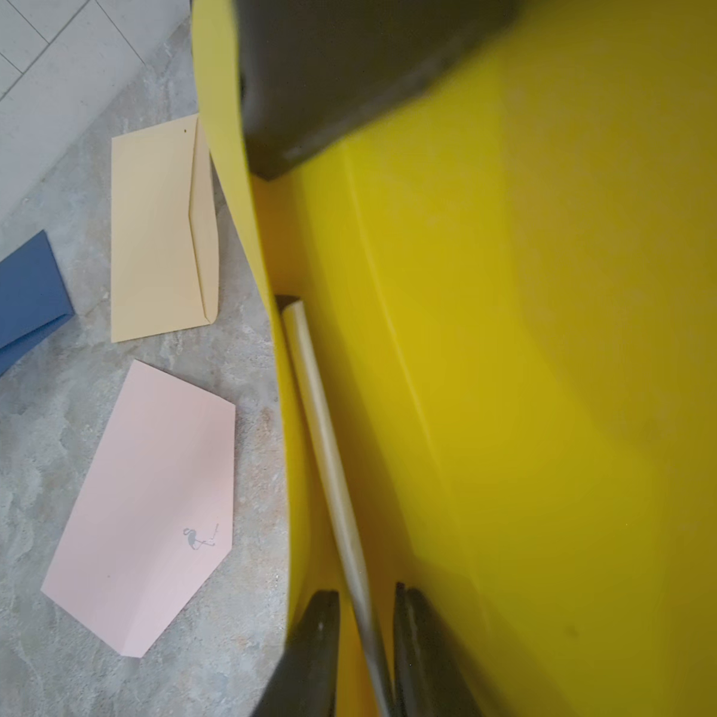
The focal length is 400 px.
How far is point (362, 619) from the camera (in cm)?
8.1
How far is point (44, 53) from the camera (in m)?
0.392
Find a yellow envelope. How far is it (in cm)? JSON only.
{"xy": [166, 245], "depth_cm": 39.4}
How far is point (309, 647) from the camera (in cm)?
7.2
